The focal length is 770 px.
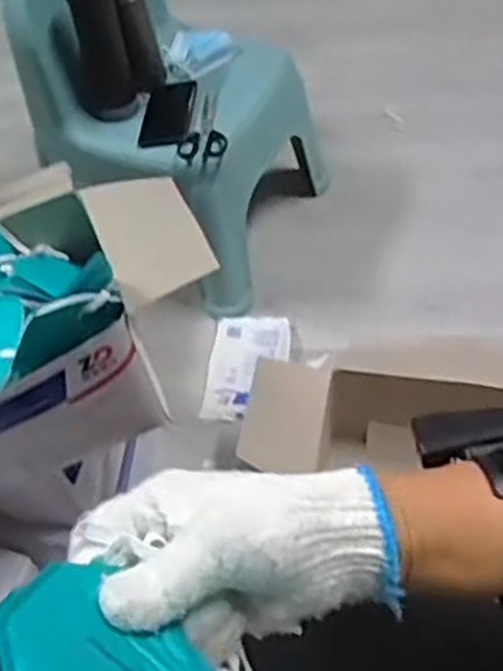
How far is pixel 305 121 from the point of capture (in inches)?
55.02

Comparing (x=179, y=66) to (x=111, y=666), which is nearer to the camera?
(x=111, y=666)

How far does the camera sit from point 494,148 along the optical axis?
1.59 m

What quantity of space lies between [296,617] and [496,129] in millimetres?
1453

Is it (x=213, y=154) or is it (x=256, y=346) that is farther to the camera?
(x=256, y=346)

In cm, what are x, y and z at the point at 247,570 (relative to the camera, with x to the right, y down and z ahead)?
(-0.2, 10.0, 33.6)

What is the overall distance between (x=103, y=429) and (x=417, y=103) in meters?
1.15

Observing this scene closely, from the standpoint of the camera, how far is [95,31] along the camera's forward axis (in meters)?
1.14

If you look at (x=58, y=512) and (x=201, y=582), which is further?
(x=58, y=512)

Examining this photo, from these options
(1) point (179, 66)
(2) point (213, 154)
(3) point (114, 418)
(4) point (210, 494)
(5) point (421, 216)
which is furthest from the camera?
(5) point (421, 216)

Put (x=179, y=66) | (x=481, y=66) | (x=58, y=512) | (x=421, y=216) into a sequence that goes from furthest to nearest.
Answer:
(x=481, y=66) > (x=421, y=216) > (x=179, y=66) > (x=58, y=512)

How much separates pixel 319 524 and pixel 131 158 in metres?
0.93

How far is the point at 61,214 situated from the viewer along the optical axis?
0.81 m

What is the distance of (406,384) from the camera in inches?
41.21

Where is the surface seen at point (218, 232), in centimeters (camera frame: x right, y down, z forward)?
(-5.5, -17.2, 128.8)

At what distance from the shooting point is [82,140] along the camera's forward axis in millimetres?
1205

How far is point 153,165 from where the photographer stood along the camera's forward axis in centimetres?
118.2

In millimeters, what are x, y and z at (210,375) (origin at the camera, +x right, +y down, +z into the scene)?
(-69, 67, 1288)

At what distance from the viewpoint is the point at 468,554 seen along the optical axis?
1.202 ft

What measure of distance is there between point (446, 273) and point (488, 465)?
1.04 metres

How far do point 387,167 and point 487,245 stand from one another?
0.887 feet

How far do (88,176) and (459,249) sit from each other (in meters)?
0.67

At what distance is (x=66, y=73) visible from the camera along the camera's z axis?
3.903 feet
